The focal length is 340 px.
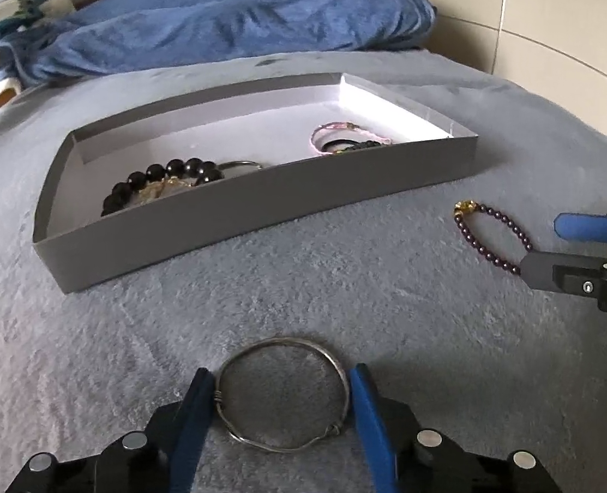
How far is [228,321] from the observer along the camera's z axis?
5.22 inches

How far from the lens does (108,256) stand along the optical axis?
5.52 inches

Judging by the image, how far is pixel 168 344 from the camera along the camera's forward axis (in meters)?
0.123

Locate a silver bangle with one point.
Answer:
(282, 397)

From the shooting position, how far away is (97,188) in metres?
0.219

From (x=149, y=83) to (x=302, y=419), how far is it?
0.616m

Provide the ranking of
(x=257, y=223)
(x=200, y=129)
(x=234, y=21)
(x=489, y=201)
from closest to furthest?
(x=257, y=223) < (x=489, y=201) < (x=200, y=129) < (x=234, y=21)

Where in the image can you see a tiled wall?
(556,25)

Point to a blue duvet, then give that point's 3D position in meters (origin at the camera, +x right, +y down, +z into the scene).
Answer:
(240, 25), at (-0.163, -0.638, 0.796)

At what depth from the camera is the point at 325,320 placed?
0.134 m

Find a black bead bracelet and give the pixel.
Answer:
(155,172)

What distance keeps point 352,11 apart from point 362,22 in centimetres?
4.7

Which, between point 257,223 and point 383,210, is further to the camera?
point 383,210

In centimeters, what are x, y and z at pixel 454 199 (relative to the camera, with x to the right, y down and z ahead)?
(10.3, -3.4, 21.3)

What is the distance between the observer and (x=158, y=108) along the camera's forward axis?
0.274m

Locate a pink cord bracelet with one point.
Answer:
(347, 137)

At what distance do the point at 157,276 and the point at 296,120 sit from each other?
8.53 inches

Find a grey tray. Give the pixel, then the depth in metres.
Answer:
[240, 217], 0.167 metres

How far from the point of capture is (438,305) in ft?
0.463

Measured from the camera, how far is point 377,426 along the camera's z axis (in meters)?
0.078

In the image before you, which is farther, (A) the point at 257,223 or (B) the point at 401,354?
(A) the point at 257,223

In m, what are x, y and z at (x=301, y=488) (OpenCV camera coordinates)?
(0.000, 0.073, 0.083)

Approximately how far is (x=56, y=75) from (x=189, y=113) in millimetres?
761
